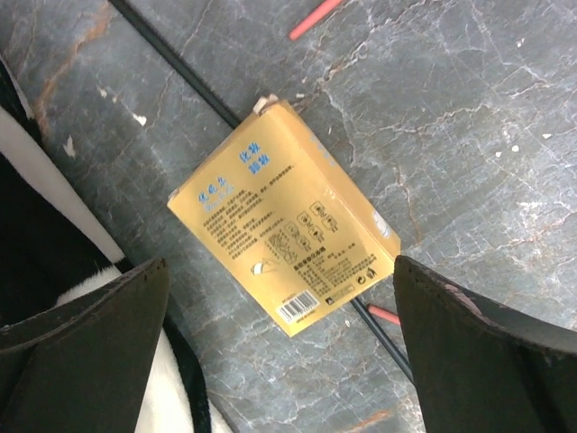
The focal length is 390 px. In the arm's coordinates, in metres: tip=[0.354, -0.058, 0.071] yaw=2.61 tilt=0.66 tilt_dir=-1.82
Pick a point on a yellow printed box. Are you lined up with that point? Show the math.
Yellow printed box: at (284, 225)
Where the gripper would land if lowered vertically: (290, 247)
Gap right in the image ~ -0.002 m
Gap up in the image ~ 0.011 m
Image right, in the arm's axes = (cos(yaw), sin(yaw)) = (cos(2.61), sin(2.61)) = (-0.862, 0.507)
Image up, in the arm's axes = (-sin(yaw), cos(yaw)) = (-0.507, -0.862)
Move = gap right * image right + gap up * image up = -0.002 * (-0.862, 0.507) + 0.011 * (-0.507, -0.862) = (-0.004, -0.010) m
New position = tip + move = (0.354, -0.058) + (-0.004, -0.010) = (0.350, -0.068) m
Length of the move = sqrt((-0.004)**2 + (-0.010)**2) = 0.011 m
Lined up (within 0.02 m)? 0.011 < 0.02, so yes
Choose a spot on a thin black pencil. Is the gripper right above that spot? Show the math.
Thin black pencil: at (184, 68)
Where the gripper would land if lowered vertically: (290, 247)
Gap right in the image ~ -0.059 m
Gap up in the image ~ 0.079 m
Image right, in the arm's axes = (cos(yaw), sin(yaw)) = (cos(2.61), sin(2.61)) = (-0.862, 0.507)
Image up, in the arm's axes = (-sin(yaw), cos(yaw)) = (-0.507, -0.862)
Move = gap right * image right + gap up * image up = -0.059 * (-0.862, 0.507) + 0.079 * (-0.507, -0.862) = (0.011, -0.098) m
New position = tip + move = (0.354, -0.058) + (0.011, -0.098) = (0.365, -0.156) m
Length of the move = sqrt(0.011**2 + (-0.098)**2) = 0.099 m
Lined up (within 0.02 m)? 0.099 >= 0.02, so no
